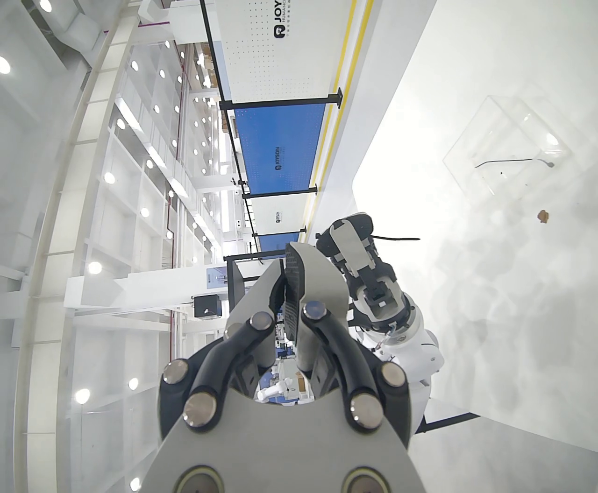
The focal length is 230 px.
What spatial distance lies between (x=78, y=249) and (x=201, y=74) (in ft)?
16.438

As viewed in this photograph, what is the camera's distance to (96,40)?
3.290 metres

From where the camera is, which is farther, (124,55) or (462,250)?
(124,55)

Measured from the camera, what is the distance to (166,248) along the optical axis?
4.184 metres

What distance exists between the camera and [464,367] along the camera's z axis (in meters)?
0.359

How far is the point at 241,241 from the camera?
17.083 ft

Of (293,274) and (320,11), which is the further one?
(320,11)

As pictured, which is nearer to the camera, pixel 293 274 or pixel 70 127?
pixel 293 274

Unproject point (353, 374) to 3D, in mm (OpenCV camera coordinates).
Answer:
(17, 39, 66)

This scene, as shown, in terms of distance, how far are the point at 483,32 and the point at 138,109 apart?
479.1cm

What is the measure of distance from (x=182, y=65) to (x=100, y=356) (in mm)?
5948

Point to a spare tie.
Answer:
(509, 161)

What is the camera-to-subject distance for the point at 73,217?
96.22 inches

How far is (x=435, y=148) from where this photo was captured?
37.6cm

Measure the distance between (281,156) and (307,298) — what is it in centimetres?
245.8

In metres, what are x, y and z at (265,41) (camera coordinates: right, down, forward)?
(-0.185, -1.240, 1.327)

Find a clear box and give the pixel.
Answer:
[471, 140]

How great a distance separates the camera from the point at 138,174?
374.6 cm

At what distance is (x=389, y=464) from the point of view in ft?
0.157
